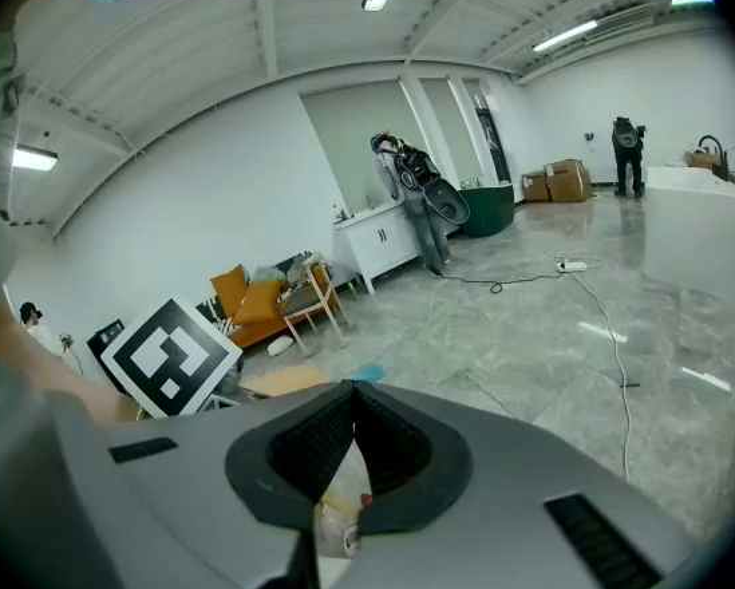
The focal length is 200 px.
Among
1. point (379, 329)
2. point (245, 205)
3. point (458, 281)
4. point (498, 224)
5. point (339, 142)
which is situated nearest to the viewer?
point (379, 329)

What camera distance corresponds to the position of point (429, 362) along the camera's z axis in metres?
1.049

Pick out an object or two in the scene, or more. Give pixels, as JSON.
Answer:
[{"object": "crumpled white trash", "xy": [344, 501]}]

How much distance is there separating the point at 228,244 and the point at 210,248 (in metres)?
0.217

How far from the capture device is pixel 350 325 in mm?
1699

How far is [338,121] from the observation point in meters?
1.987

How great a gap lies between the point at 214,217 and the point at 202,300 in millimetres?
987

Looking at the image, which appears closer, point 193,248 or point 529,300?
point 529,300

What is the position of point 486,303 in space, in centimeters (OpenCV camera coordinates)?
(81.3, 6.5, 127.6)

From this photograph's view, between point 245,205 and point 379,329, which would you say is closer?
point 379,329

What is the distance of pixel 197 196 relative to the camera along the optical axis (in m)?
1.655

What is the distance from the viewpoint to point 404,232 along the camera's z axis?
2071 mm

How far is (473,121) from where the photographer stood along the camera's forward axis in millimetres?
2493

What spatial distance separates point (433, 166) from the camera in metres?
1.598

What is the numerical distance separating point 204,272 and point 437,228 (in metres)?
2.618

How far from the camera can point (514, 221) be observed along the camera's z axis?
97.59 inches

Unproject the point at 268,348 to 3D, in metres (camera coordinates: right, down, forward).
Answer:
(-0.914, 0.514, 1.723)

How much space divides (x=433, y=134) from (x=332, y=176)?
1.653 m
